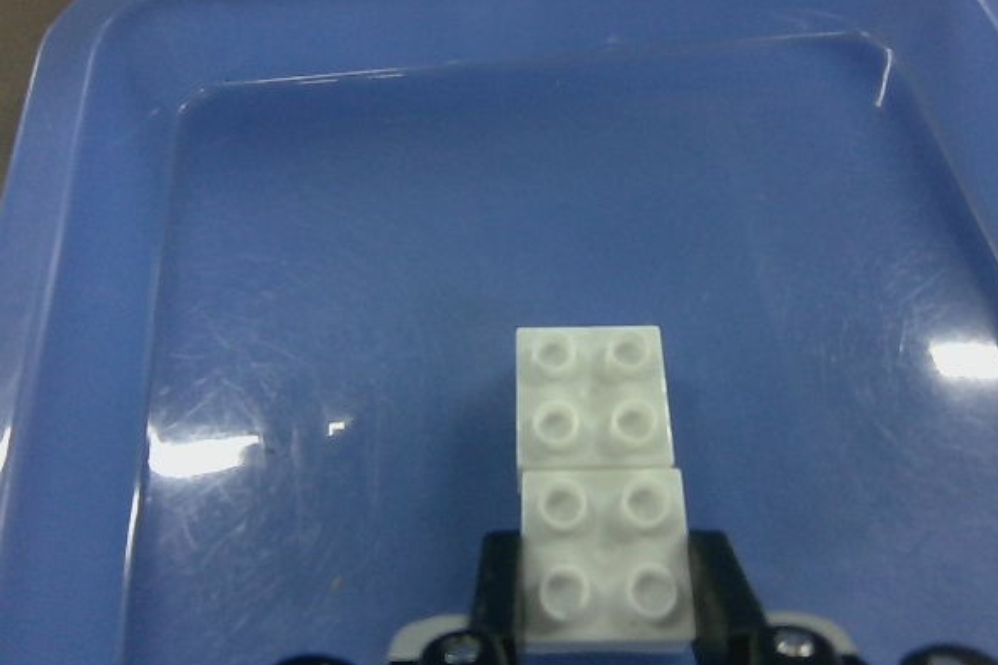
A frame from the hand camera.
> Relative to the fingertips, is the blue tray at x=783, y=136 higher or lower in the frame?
higher
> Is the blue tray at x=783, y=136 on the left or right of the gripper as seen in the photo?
right
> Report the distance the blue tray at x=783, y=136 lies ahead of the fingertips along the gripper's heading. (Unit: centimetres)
8.1 cm
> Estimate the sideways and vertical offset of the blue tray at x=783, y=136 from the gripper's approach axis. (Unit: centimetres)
right by 5.7 cm, up by 9.6 cm
